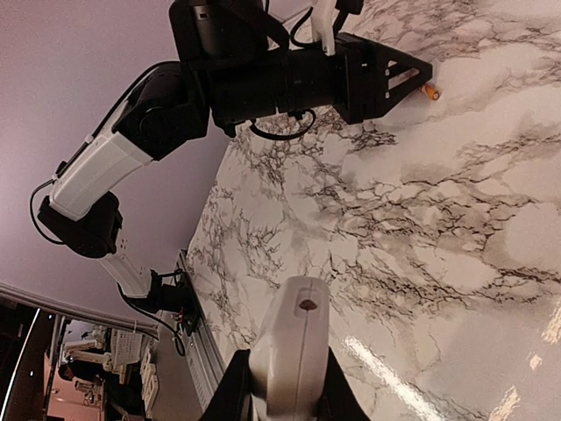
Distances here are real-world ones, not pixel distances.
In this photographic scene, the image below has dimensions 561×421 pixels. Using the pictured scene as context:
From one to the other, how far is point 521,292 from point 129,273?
565 mm

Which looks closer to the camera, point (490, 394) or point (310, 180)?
point (490, 394)

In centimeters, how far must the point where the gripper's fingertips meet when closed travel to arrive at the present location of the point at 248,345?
33.8

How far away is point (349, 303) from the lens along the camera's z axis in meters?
0.272

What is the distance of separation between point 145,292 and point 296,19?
2.351 feet

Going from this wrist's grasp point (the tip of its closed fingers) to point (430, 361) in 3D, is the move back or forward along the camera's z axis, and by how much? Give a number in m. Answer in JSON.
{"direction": "forward", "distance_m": 0.087}

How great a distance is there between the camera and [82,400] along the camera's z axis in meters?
2.683

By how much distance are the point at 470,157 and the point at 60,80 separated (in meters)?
0.862

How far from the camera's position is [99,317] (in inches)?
30.89

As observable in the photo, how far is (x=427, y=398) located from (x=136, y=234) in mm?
791

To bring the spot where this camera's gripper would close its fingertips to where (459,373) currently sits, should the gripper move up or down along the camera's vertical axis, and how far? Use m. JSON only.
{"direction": "down", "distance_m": 0.062}

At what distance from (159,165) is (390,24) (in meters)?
0.644

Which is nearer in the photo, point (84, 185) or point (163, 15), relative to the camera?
point (84, 185)

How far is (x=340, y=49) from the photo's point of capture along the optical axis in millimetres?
220

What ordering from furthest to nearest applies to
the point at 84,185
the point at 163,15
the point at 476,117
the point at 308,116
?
1. the point at 163,15
2. the point at 308,116
3. the point at 84,185
4. the point at 476,117

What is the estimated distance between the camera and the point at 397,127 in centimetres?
28.2

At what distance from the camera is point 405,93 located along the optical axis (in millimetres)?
251

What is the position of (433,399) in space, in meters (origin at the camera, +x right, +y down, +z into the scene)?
(0.115, 0.137, 0.166)

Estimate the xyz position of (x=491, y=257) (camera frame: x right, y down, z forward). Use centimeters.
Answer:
(14.9, 3.4, 16.9)

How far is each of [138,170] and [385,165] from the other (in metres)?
0.659

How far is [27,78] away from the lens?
555 mm

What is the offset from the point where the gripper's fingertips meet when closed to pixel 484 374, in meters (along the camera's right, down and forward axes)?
(0.135, 0.057, 0.049)

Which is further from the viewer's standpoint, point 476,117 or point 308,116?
point 308,116

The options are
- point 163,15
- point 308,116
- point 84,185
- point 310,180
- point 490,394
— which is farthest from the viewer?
point 163,15

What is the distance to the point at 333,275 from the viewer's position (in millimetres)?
303

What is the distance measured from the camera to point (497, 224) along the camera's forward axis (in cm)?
17.1

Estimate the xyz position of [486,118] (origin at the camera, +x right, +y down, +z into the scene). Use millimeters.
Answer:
(171, -72, 194)
